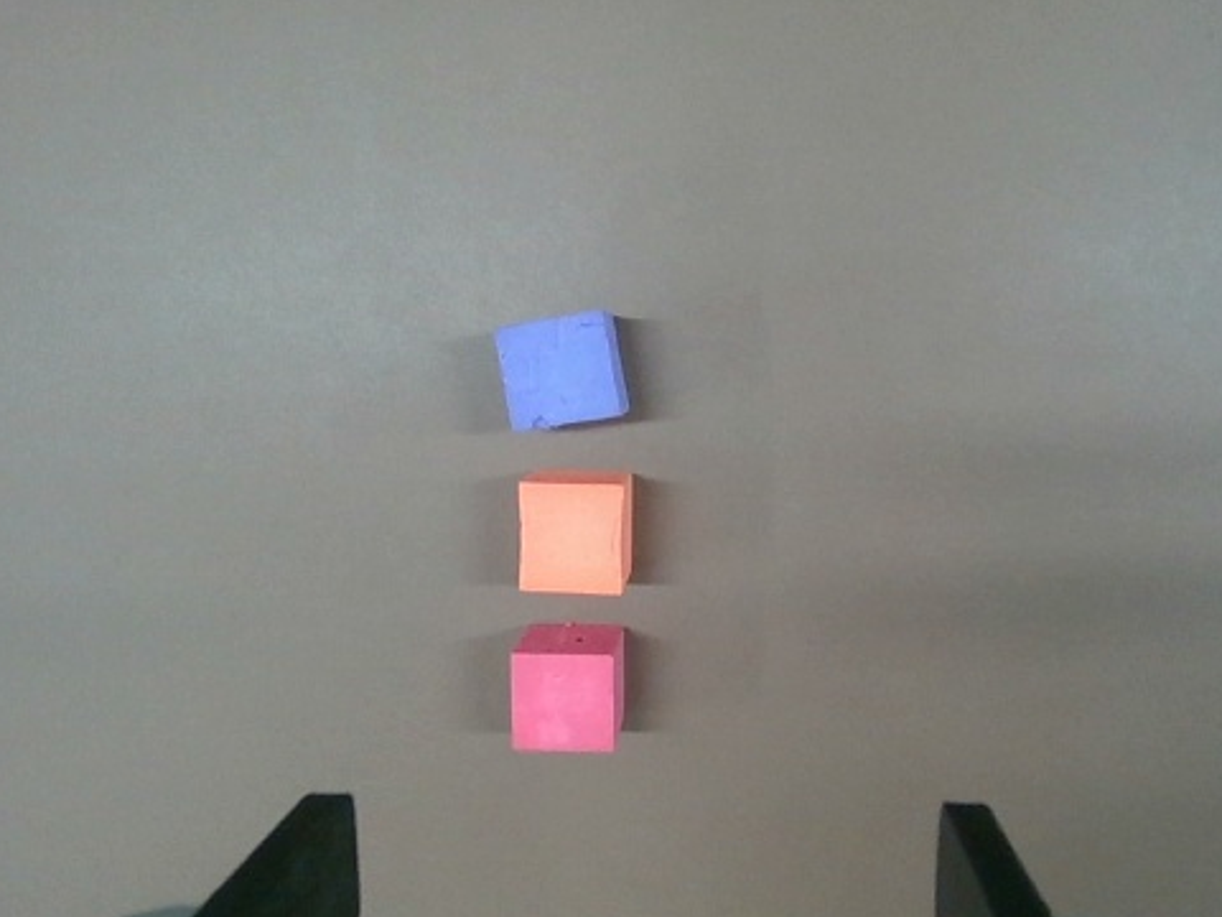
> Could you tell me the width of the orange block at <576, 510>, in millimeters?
Around 63 millimeters.
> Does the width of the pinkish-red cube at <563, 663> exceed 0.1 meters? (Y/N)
N.
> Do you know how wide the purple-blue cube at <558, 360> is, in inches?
Around 2.5 inches.
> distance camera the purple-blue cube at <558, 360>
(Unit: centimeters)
Around 54.4 centimeters.
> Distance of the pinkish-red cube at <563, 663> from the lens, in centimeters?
Around 56.8 centimeters.
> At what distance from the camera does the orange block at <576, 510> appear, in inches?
Around 21.9 inches.
